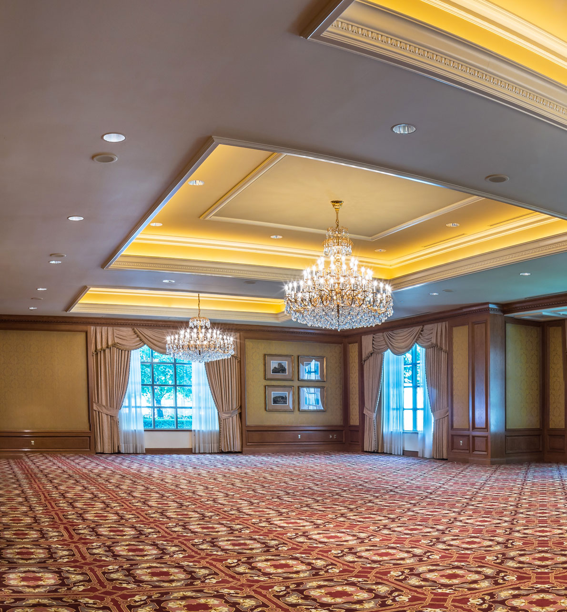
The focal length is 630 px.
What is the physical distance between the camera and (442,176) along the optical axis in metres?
5.23

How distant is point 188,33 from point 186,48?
0.46 feet

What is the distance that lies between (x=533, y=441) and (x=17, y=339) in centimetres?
1062

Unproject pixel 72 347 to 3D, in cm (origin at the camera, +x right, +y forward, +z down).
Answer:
(-453, 1363, 89)

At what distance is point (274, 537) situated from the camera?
5035 millimetres

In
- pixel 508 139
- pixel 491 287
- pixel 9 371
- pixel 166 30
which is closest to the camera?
pixel 166 30

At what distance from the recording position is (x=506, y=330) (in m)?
12.0

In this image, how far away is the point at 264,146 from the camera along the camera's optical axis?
4566mm

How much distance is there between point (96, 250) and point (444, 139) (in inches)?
194

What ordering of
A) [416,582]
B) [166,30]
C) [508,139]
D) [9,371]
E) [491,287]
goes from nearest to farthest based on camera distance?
[166,30]
[416,582]
[508,139]
[491,287]
[9,371]

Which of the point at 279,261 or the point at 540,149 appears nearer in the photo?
the point at 540,149

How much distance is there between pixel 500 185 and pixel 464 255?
4.01 metres

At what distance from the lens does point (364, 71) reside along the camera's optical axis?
11.7ft

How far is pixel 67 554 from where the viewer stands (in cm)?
444

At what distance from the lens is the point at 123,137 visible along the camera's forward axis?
4.50 m

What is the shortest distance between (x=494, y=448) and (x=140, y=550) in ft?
27.7

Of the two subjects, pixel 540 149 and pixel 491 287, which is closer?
pixel 540 149

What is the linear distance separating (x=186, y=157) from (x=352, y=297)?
331 cm

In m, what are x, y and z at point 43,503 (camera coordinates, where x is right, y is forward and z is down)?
(-2.52, 6.67, 2.08)

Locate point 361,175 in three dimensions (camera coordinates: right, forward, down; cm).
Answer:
(85, 684, -141)

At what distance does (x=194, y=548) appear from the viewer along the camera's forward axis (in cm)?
464

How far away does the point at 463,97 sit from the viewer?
3863 mm
